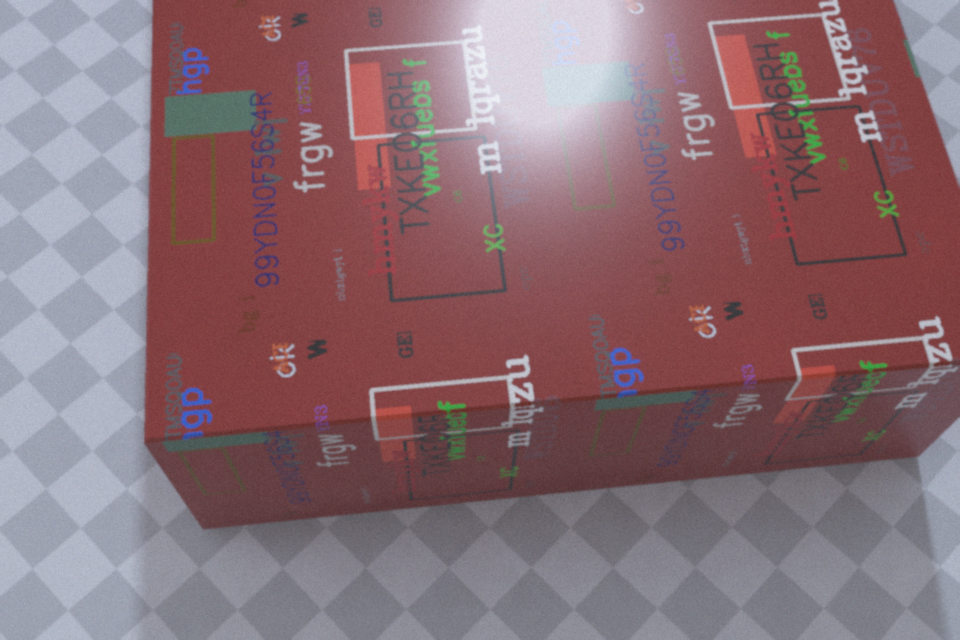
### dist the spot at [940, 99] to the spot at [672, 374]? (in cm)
Approximately 18.1 centimetres

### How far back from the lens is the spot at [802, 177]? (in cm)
Approximately 28.3 centimetres

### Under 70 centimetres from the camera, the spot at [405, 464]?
Yes

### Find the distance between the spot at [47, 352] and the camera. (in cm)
Approximately 33.1 centimetres

